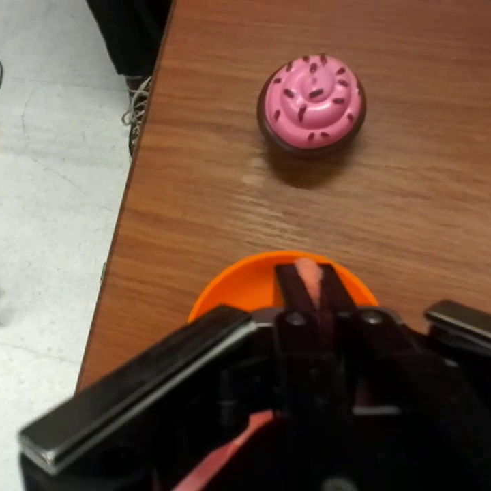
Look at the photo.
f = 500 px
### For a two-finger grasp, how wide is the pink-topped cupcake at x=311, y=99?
I'd say 48mm.

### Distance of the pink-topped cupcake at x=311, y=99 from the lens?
The camera is 215mm from the pink-topped cupcake at x=311, y=99.

